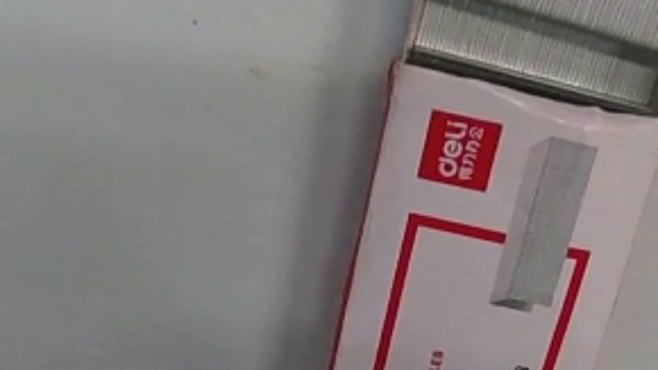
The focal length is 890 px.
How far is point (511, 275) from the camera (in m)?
0.128
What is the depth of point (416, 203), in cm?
12.5
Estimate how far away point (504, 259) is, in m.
0.127
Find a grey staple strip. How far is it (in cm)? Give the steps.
Position in the image: (559, 164)
Endpoints: (518, 309), (567, 141)
Size in the image = sqrt((567 - 518)^2 + (309 - 141)^2) = 175 px
Real size ≈ 2.5 cm
Depth = focal length * real size / size in the image = 890 * 2.5 / 175 = 12.7 cm
